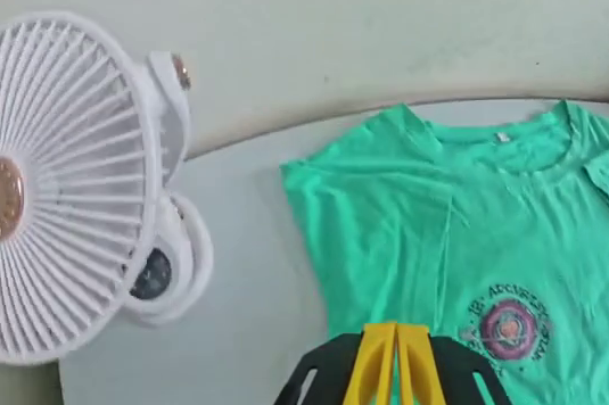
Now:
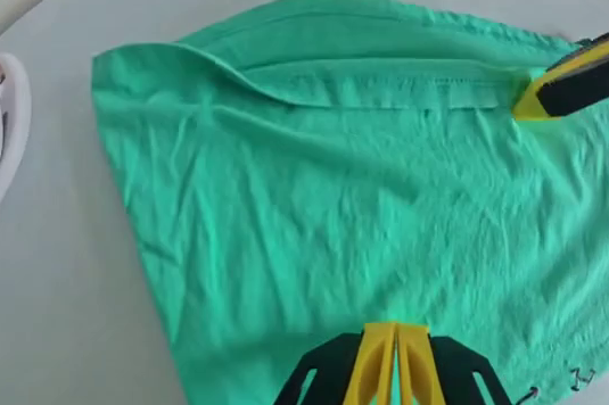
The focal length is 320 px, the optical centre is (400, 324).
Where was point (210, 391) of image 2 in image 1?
out of view
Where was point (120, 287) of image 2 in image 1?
out of view
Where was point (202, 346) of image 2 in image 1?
out of view
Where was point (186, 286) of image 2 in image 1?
out of view
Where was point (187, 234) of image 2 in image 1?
out of view
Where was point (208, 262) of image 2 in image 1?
out of view
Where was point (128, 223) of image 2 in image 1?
out of view
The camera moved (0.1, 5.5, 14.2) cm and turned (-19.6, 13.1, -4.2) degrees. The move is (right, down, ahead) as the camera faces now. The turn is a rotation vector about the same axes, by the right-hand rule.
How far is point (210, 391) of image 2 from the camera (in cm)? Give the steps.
Same point in image 1: out of view, so can't triangulate
Depth by eye ≈ 18.6 cm
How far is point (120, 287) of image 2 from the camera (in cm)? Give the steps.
Same point in image 1: out of view, so can't triangulate
Depth by eye ≈ 16.1 cm
